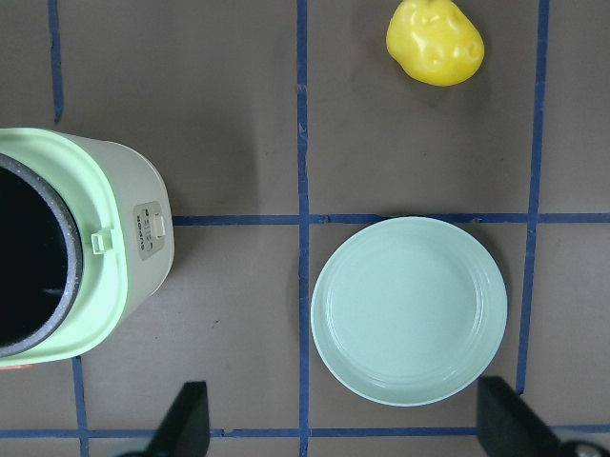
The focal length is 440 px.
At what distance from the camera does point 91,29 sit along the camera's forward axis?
433mm

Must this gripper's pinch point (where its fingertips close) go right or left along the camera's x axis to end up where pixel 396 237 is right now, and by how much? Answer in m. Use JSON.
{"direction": "right", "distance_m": 0.076}

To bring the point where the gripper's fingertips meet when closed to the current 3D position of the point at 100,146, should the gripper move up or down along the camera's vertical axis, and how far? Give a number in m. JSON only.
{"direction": "up", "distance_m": 0.121}

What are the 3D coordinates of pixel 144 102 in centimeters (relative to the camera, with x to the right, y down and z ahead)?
(-16.8, -12.4, 44.3)

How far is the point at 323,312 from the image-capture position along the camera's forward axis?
18.04 inches

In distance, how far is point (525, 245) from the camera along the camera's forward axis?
466 millimetres

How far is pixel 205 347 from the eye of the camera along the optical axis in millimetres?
479

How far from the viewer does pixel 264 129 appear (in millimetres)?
448

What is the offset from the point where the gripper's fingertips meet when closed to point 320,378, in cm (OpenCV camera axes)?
(0.0, 10.9, 32.6)

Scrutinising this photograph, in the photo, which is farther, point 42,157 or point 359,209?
point 359,209

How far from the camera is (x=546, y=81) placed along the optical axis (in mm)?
442

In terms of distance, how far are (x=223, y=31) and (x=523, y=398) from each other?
50.6cm

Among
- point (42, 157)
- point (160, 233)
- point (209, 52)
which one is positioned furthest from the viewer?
point (209, 52)

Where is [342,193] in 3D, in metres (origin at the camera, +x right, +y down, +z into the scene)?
(0.033, -0.033, 0.458)

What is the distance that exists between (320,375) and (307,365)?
0.063 feet

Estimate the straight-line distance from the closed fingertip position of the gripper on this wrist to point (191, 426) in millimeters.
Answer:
57

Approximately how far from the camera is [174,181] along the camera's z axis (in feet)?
1.490

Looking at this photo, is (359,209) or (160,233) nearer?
(160,233)

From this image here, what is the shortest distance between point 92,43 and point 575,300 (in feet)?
1.861

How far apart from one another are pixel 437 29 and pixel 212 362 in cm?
40.2

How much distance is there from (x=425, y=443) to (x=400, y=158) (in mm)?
320

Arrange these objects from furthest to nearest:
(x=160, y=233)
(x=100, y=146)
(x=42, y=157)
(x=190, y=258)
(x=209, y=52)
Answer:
(x=190, y=258)
(x=209, y=52)
(x=160, y=233)
(x=100, y=146)
(x=42, y=157)

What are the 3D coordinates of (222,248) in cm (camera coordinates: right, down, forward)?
(-9.3, 2.4, 46.5)

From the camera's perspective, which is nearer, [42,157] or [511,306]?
[42,157]

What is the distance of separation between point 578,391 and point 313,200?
0.365 m

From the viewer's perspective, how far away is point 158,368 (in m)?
0.482

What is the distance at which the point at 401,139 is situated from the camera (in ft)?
1.476
